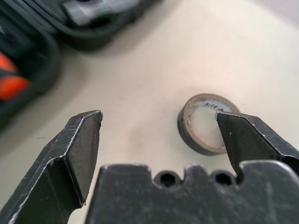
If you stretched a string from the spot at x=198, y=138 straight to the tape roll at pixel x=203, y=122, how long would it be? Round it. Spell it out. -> Two centimetres
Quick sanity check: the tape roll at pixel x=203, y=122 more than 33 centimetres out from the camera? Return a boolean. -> False
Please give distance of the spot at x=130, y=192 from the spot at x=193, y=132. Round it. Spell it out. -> Ten centimetres
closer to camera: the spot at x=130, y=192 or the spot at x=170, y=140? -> The spot at x=130, y=192
